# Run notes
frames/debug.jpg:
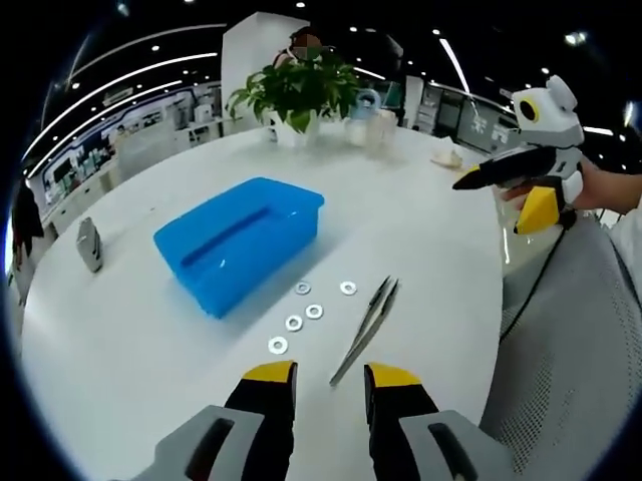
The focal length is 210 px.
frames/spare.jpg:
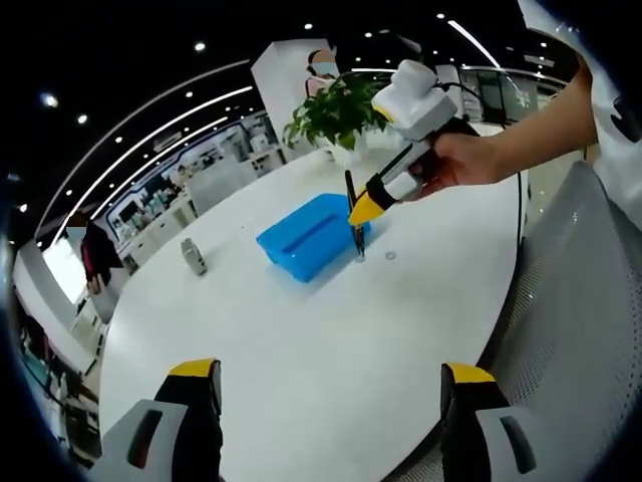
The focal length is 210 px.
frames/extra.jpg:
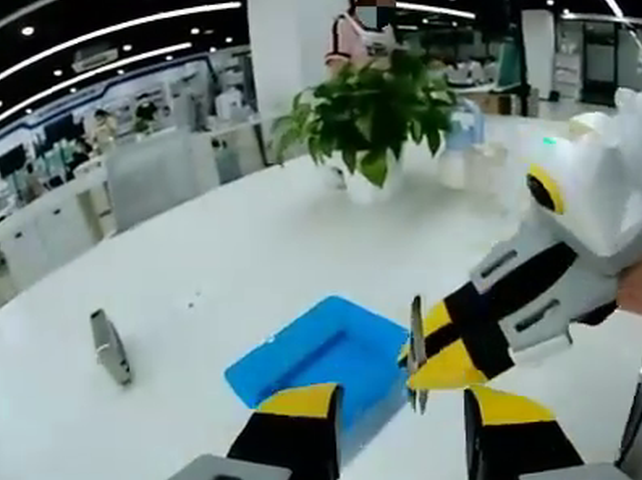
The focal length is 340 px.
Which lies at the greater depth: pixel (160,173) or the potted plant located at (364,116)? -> pixel (160,173)
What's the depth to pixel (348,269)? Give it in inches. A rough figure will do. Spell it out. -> twenty-two inches
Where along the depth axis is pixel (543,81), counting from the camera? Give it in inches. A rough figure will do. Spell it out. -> one hundred sixty-six inches
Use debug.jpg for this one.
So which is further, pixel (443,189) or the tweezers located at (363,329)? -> pixel (443,189)
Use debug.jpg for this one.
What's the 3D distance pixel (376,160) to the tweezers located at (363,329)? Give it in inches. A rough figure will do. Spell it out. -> nineteen inches
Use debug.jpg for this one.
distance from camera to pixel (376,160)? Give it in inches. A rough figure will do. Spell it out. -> twenty-one inches
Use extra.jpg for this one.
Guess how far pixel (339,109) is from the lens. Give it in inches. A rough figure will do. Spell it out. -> twenty-five inches
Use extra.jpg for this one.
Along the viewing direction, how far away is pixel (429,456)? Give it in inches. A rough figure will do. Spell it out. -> ten inches
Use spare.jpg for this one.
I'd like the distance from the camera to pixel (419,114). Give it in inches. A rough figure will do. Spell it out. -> six inches
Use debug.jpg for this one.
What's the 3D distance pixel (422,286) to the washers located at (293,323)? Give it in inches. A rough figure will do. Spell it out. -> five inches
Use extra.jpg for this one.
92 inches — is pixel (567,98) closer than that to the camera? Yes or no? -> no
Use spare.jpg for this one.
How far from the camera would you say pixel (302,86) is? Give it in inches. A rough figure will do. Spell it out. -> eighty-two inches
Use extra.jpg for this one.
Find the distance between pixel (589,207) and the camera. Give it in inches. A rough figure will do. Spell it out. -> four inches
